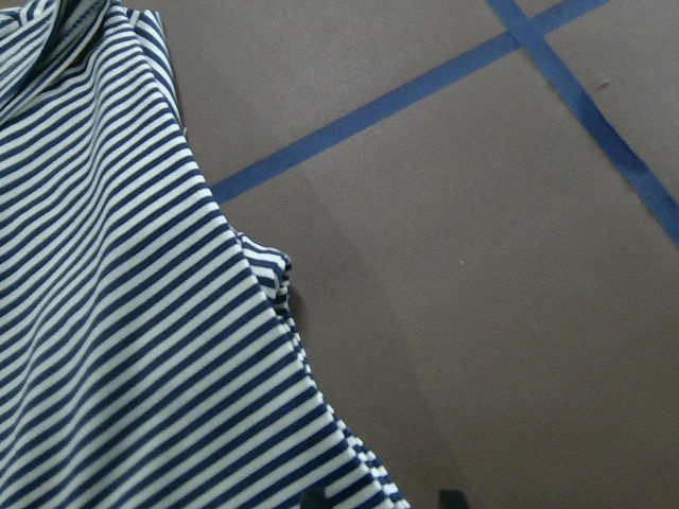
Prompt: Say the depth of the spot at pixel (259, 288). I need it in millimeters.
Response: 165 millimeters

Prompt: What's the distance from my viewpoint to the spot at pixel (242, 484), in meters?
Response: 0.156 meters

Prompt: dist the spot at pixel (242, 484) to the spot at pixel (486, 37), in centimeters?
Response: 19.9 centimeters

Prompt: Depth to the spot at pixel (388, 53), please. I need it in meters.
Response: 0.216 meters

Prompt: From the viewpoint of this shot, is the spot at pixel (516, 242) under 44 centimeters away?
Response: yes

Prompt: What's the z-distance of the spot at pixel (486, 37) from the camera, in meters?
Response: 0.212 meters

